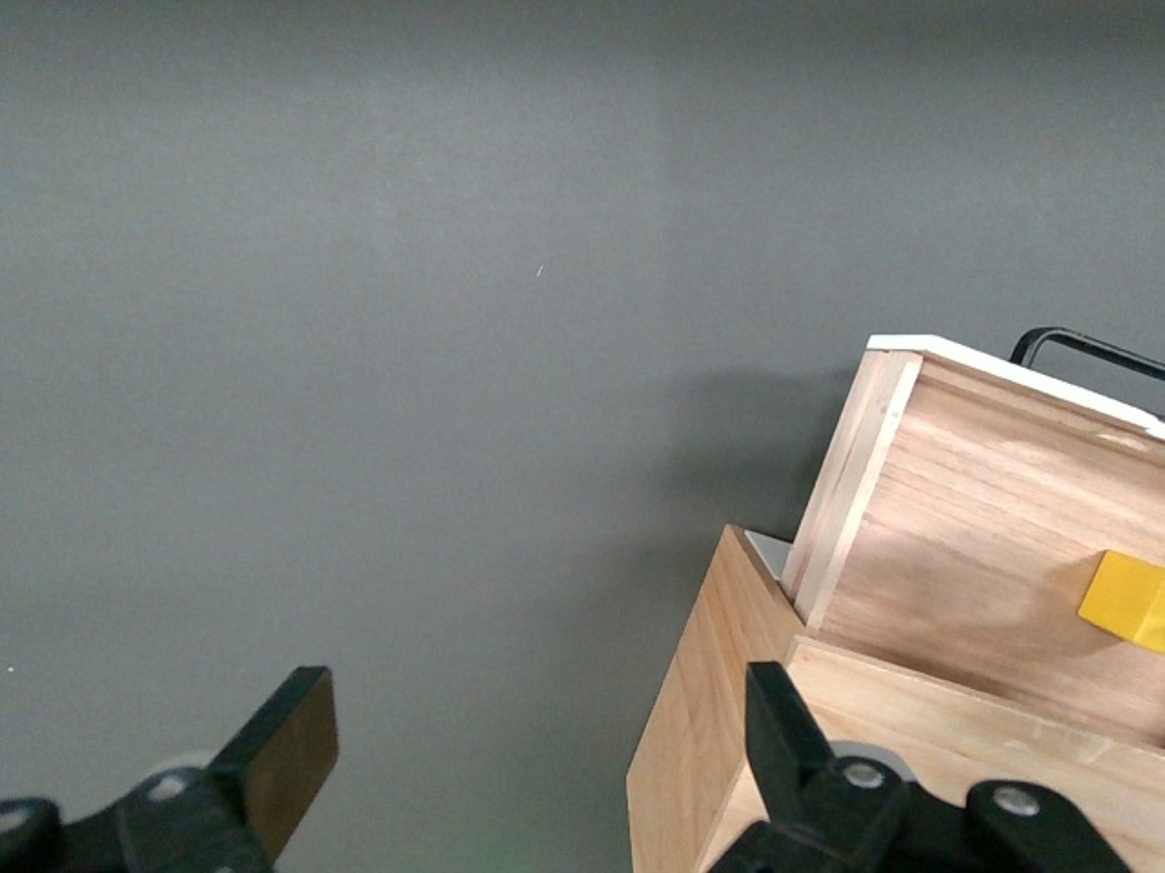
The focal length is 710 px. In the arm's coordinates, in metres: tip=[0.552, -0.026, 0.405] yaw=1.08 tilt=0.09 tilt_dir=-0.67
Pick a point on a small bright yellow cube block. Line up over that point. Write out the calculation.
Small bright yellow cube block: at (1122, 604)
Where the gripper would land: (584, 428)
Gap right in the picture ≈ 0.343 m
Gap up in the picture ≈ -0.096 m
Picture right, in the arm's axes = (cos(yaw), sin(yaw)) = (cos(1.08), sin(1.08)) = (0.471, 0.882)
Picture up, in the arm's axes = (-sin(yaw), cos(yaw)) = (-0.882, 0.471)
Move = gap right * picture right + gap up * picture up = 0.343 * (0.471, 0.882) + (-0.096) * (-0.882, 0.471) = (0.246, 0.257) m
Goal = tip + move = (0.552, -0.026) + (0.246, 0.257) = (0.798, 0.231) m
Distance to move = sqrt(0.246^2 + 0.257^2) = 0.356 m
Lined up before moving (within 0.02 m)? 0.356 >= 0.02, so no
